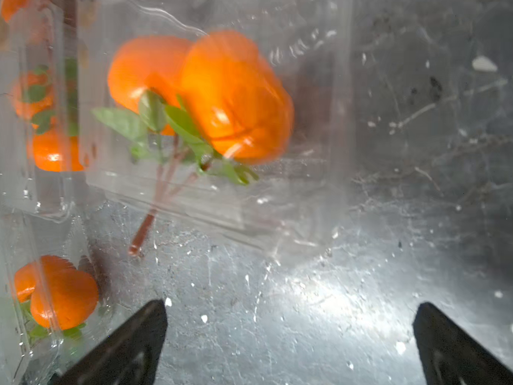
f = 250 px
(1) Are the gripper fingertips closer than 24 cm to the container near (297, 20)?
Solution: yes
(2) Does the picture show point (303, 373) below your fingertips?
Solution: yes
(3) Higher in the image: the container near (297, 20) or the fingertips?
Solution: the container near (297, 20)
